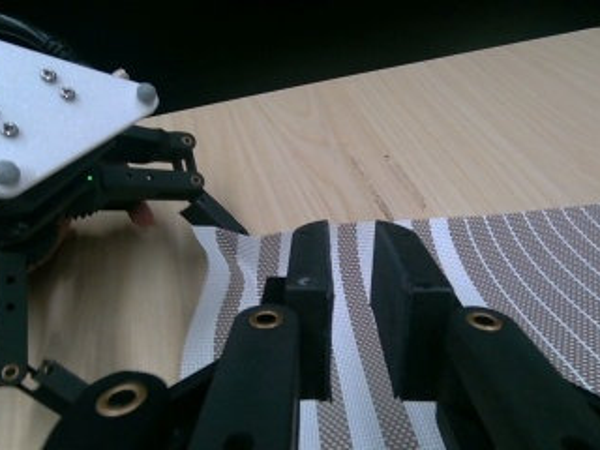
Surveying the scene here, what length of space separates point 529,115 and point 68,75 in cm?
30.4

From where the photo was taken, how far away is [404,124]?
306 mm

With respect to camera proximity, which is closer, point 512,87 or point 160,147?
point 160,147

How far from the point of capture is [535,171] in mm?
262

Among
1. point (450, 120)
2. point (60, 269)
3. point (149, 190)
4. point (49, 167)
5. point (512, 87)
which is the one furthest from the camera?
point (512, 87)

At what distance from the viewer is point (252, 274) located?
227mm

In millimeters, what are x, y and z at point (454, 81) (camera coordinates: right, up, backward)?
(132, 123, -344)

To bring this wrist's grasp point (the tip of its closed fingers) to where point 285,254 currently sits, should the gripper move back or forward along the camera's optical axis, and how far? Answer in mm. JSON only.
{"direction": "forward", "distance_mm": 122}

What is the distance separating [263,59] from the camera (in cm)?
41.6

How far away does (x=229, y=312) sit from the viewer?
0.701 ft

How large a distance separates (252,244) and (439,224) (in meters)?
0.11

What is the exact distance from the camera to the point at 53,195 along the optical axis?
17.2 centimetres

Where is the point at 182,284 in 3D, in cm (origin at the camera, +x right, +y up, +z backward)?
(-6.5, -3.3, -22.8)

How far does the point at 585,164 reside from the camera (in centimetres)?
26.3

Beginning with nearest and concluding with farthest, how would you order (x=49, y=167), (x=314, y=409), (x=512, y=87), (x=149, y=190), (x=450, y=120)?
1. (x=49, y=167)
2. (x=314, y=409)
3. (x=149, y=190)
4. (x=450, y=120)
5. (x=512, y=87)

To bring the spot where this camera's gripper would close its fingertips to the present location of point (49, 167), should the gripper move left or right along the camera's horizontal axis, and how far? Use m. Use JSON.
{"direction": "left", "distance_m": 0.089}

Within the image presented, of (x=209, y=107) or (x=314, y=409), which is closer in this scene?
(x=314, y=409)

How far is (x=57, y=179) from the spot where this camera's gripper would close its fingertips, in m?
0.12

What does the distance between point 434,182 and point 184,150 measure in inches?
6.08

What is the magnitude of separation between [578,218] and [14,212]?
28.4 centimetres

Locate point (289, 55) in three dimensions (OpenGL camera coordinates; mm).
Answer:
(-10, 174, -417)

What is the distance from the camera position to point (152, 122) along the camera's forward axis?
33.6cm

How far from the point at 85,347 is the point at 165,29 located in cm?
30.9

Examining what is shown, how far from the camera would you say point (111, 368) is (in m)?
0.20

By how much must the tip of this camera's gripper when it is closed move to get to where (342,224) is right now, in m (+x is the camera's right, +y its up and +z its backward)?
(0.014, 0.007, -0.132)

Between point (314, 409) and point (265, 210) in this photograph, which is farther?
point (265, 210)

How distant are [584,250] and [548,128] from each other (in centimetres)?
11.3
